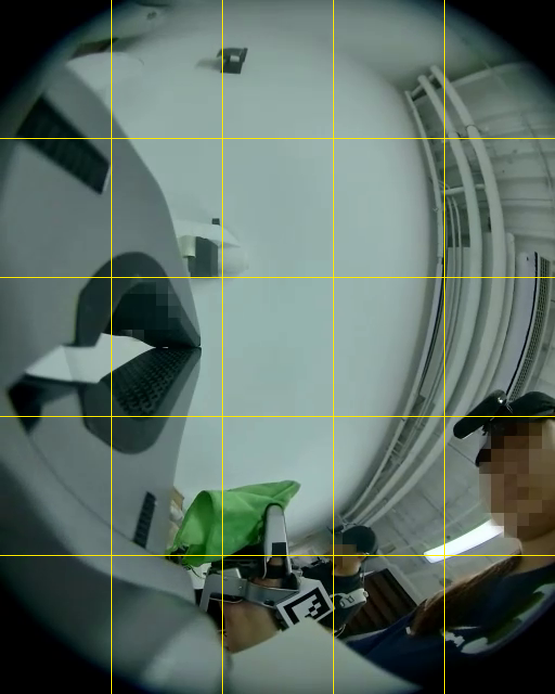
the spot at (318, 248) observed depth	0.636 m
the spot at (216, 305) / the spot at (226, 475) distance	0.980 m
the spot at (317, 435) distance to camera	0.967 m
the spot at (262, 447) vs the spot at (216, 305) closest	the spot at (216, 305)
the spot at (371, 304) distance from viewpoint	0.813 m
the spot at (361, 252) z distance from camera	0.708 m
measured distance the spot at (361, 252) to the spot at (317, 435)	1.089 m
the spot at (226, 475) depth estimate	0.830 m
